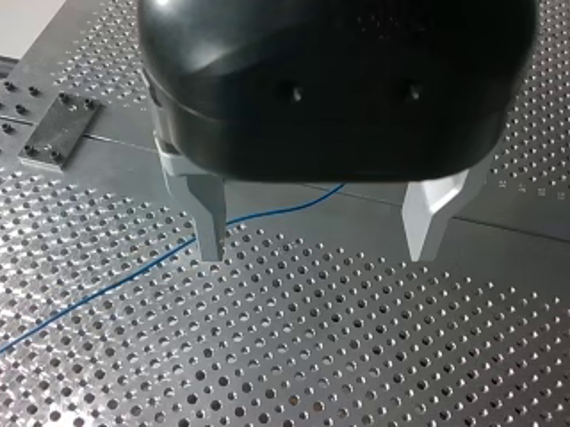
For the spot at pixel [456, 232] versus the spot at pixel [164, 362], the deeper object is the spot at pixel [456, 232].
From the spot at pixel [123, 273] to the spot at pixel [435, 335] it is 0.286 m.
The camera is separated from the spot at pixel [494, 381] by 0.453 m.
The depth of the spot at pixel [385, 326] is 0.477 m.
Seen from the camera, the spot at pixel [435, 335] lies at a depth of 0.475 m.
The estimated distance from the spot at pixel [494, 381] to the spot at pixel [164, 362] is 0.276 m.
